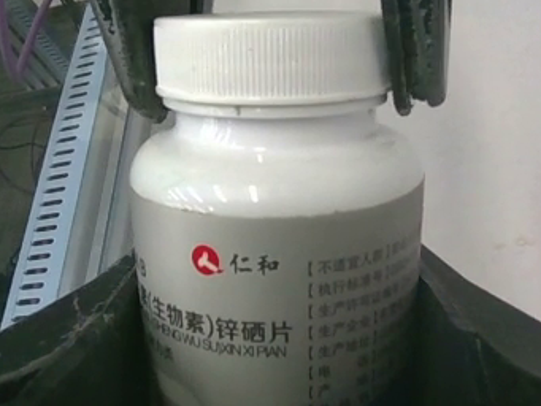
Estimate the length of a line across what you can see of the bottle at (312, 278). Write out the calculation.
True span ≈ 4.6 cm
Edges: (139, 284), (417, 276)
Apparent span = √((417 - 139)² + (284 - 276)²) = 278 px
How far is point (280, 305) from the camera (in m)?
0.09
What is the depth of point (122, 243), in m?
0.42
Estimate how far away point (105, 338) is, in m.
0.09
